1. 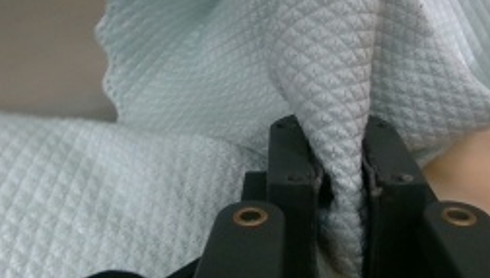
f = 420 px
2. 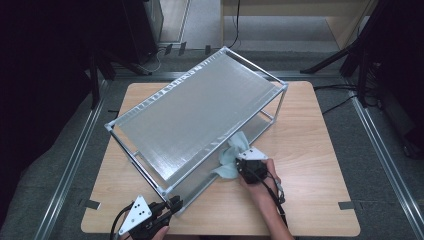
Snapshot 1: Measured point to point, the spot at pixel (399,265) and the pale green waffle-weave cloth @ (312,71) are 4.2 cm apart.
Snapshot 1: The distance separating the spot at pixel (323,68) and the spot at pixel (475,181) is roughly 6.0 cm.
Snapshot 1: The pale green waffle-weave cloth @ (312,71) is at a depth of 8.8 cm.
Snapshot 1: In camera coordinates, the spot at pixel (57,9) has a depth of 15.3 cm.
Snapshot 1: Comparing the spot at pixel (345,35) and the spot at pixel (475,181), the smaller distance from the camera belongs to the spot at pixel (345,35).
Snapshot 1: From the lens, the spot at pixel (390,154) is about 8.3 cm away.
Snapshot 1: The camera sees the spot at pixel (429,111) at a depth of 9.6 cm.
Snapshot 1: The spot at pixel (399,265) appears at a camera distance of 7.6 cm.
